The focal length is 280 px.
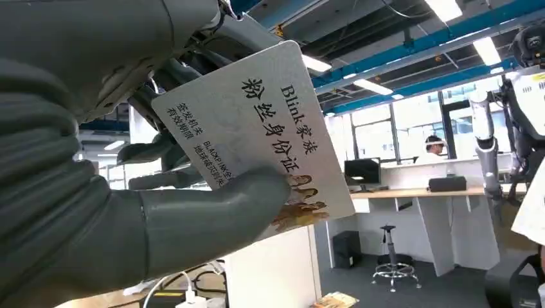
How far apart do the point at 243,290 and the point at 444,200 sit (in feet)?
7.528

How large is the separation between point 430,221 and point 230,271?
86.13 inches

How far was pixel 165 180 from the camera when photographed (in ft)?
1.993

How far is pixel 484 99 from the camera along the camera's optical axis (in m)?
1.493

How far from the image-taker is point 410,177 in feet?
7.948

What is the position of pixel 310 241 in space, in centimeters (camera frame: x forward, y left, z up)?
(53.1, -6.1, -16.0)

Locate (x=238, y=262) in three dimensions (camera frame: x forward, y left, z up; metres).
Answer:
(0.420, 0.061, -0.159)

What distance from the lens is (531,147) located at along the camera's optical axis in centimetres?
137.4

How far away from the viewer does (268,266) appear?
45.7cm

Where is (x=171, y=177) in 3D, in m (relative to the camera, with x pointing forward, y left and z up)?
(0.598, 0.230, -0.041)

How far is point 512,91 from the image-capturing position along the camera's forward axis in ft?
4.654

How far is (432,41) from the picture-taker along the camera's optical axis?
11.883ft

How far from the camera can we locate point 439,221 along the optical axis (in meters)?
2.195

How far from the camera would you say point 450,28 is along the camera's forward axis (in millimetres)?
3525
